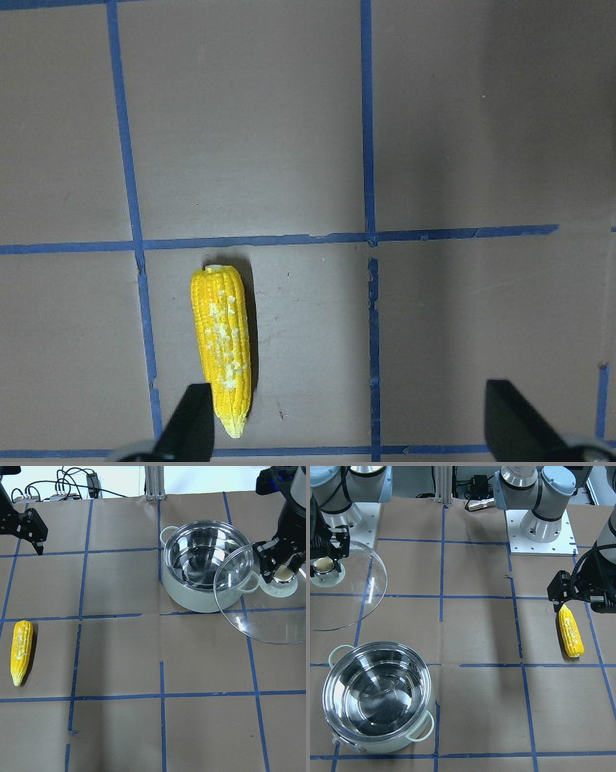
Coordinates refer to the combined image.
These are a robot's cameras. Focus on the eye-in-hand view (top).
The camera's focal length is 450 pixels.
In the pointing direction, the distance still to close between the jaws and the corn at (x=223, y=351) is 252 mm.
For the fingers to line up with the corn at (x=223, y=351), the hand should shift 94 mm to the left.
